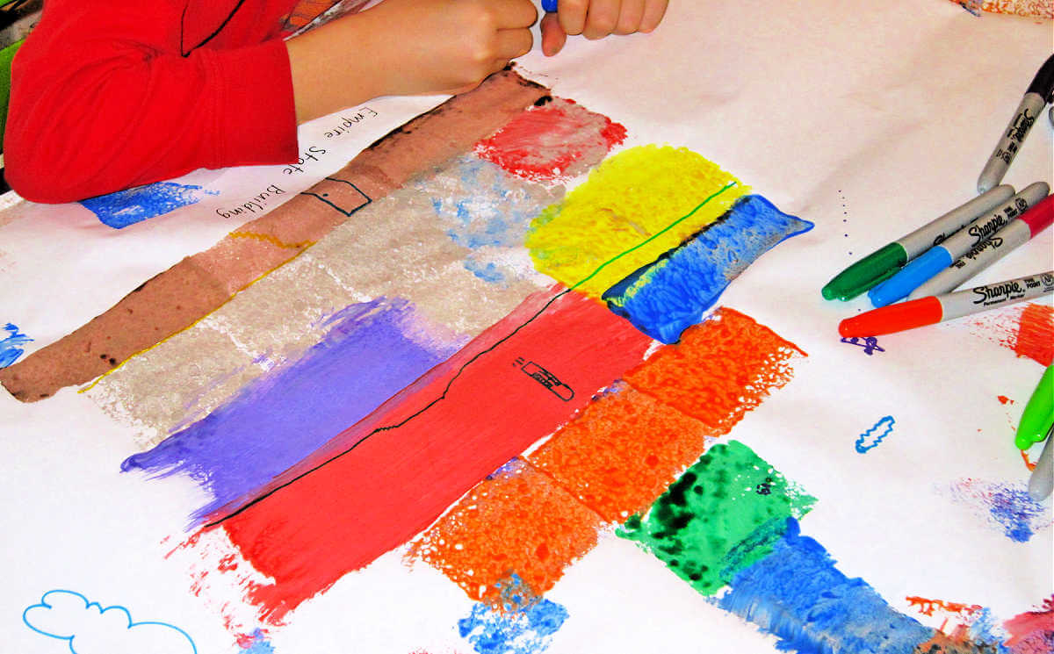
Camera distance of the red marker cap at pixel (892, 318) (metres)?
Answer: About 0.689m.
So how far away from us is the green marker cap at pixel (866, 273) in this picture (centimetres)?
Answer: About 70.6cm.
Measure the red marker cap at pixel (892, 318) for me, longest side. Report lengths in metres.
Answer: About 0.059m.
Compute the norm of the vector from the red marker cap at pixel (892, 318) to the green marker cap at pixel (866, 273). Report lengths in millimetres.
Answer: About 32mm.
